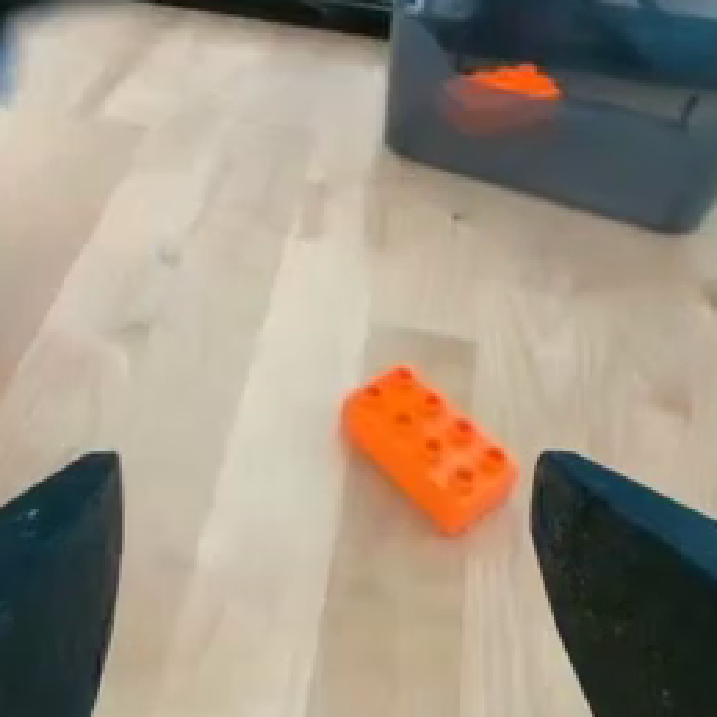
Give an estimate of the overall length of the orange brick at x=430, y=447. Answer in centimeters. 6.8 cm.
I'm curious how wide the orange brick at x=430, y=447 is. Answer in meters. Just about 0.037 m.
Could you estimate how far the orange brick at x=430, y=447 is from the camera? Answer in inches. The orange brick at x=430, y=447 sits about 13.0 in away.
